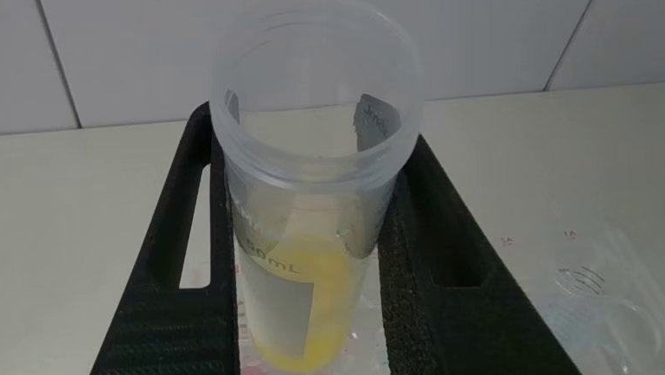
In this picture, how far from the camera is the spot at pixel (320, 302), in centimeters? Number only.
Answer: 12.5
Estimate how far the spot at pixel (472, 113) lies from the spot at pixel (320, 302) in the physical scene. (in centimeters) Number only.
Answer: 39.1
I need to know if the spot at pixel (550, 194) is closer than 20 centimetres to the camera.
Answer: no
